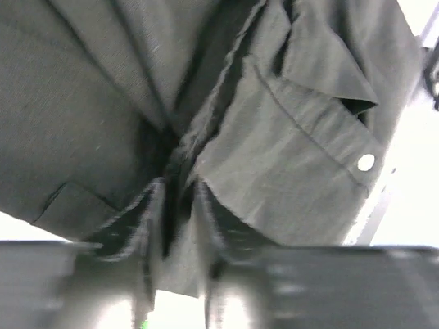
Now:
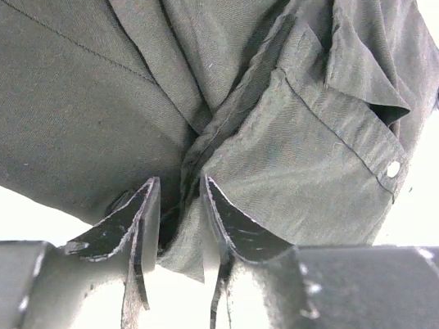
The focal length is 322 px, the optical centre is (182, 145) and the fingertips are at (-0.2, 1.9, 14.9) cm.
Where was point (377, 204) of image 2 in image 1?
[348, 198]
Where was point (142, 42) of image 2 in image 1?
[76, 16]
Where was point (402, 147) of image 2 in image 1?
[376, 139]
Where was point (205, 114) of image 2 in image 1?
[156, 101]
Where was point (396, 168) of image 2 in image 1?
[369, 161]
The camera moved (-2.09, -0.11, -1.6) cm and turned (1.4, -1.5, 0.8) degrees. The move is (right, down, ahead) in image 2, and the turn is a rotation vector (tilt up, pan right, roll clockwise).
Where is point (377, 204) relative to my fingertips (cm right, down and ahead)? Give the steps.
Match in image 1: (348, 198)
Lens distortion: small
Corrected for the turn = (348, 198) rotated by (-1.4, 1.5, -0.8) degrees = (360, 204)
Disparity in x = 360 - 377 = -17 px
Pixels from centre = 360 - 182 = 178 px
Depth = (focal length · move right - pixels from centre · move ahead) / disparity = (322 · (-2.09) - 178 · (-1.6)) / (-17) = (-672.98 - (-284.8)) / (-17) = -388.18 / (-17) = 22.8 cm
Right of the camera ≈ 14.0 cm
Down from the camera ≈ 4.3 cm
Offset = (right, down, depth) - fingertips = (14.0, 4.3, 22.8) - (-0.2, 1.9, 14.9) = (14.2, 2.4, 7.9) cm
Is that point where the fingertips would close? no
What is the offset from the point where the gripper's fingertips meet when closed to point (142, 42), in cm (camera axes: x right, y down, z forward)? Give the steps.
Match in image 1: (76, 16)
Lens distortion: small
Corrected for the turn = (76, 16) rotated by (-1.4, 1.5, -0.8) degrees = (85, 27)
Disparity in x = 85 - 142 = -57 px
Pixels from centre = 85 - 182 = -97 px
Depth = (focal length · move right - pixels from centre · move ahead) / disparity = (322 · (-2.09) - (-97) · (-1.6)) / (-57) = (-672.98 - 155.2) / (-57) = -828.18 / (-57) = 14.5 cm
Right of the camera = (x - centre x) · depth / focal length = (142 - 182) · 14.5 / 322 = -1.8 cm
Down from the camera = (y - centre y) · depth / focal length = (42 - 145) · 14.5 / 322 = -4.6 cm
Offset = (right, down, depth) - fingertips = (-1.8, -4.6, 14.5) - (-0.2, 1.9, 14.9) = (-1.6, -6.5, -0.4) cm
Is that point where the fingertips would close? no
